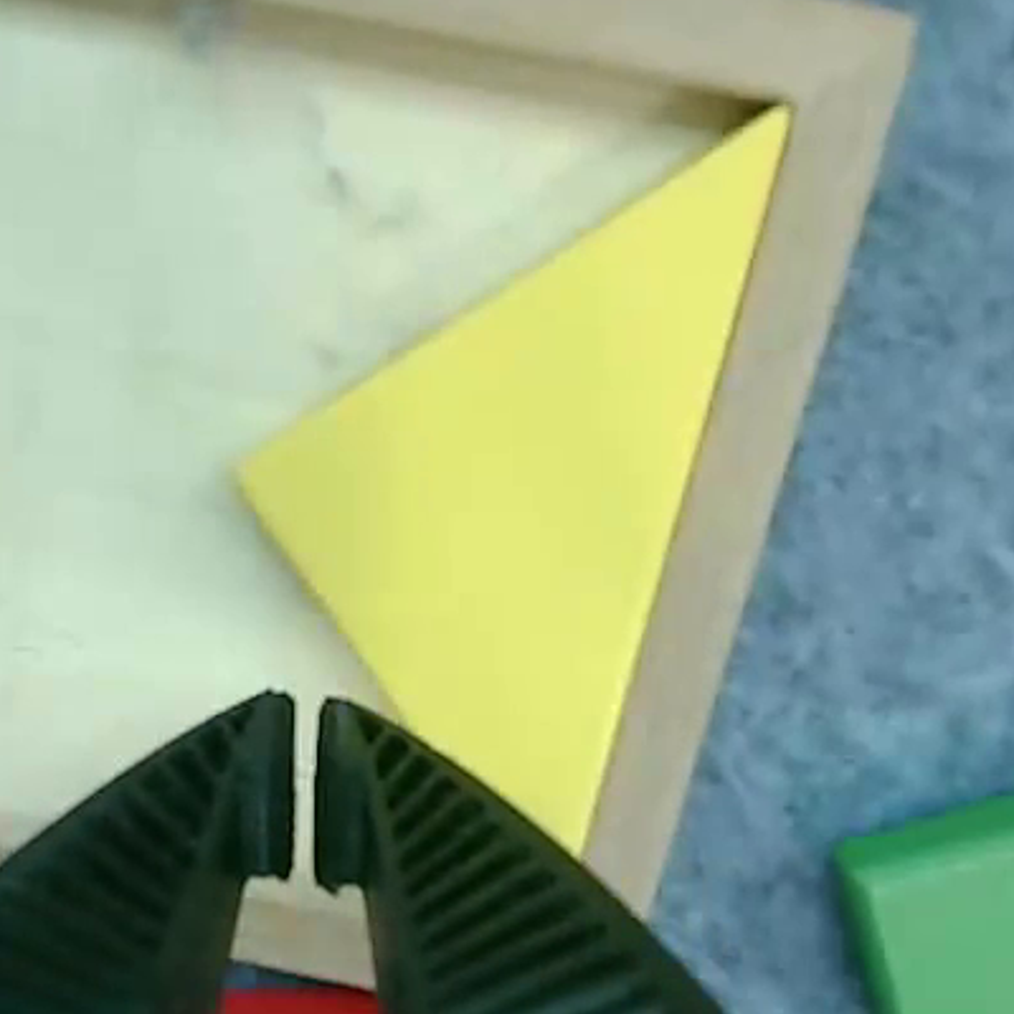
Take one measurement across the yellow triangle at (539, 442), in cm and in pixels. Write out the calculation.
Actual span ≈ 3.7 cm
Edges: (347, 388), (686, 485)
Apparent span = sqrt((686 - 347)^2 + (485 - 388)^2) = 353 px
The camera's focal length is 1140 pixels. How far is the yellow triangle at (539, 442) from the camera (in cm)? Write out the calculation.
Depth = focal length * actual span / apparent span = 1140 * 3.7 / 353 = 11.9 cm
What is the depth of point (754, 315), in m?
0.12
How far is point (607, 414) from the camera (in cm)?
12.0
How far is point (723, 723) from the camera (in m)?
0.14
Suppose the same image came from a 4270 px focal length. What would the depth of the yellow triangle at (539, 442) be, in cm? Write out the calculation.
Depth = focal length * actual span / apparent span = 4270 * 3.7 / 353 = 44.8 cm
